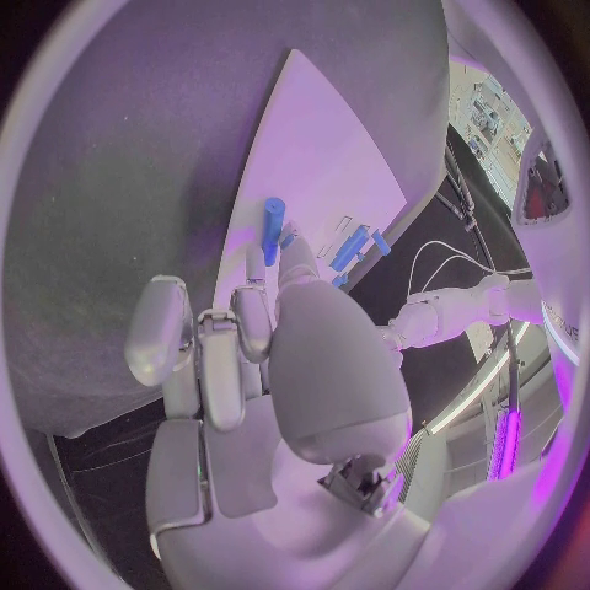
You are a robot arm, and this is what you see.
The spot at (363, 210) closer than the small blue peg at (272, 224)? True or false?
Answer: false
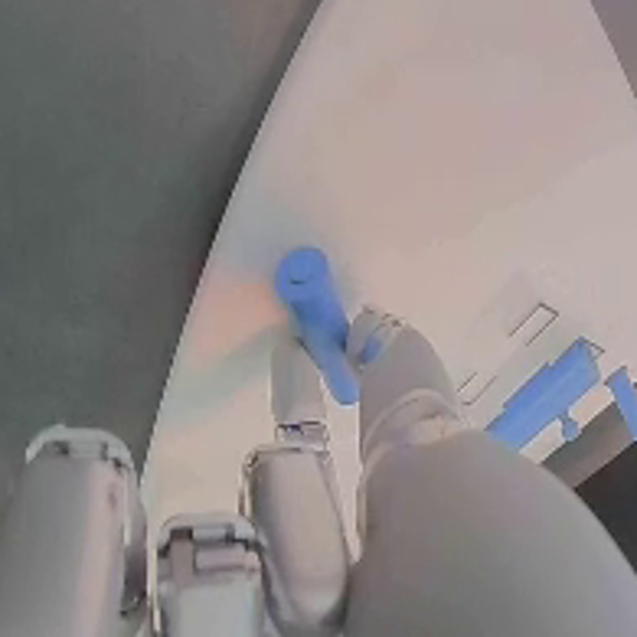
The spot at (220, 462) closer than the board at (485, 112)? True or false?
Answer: false
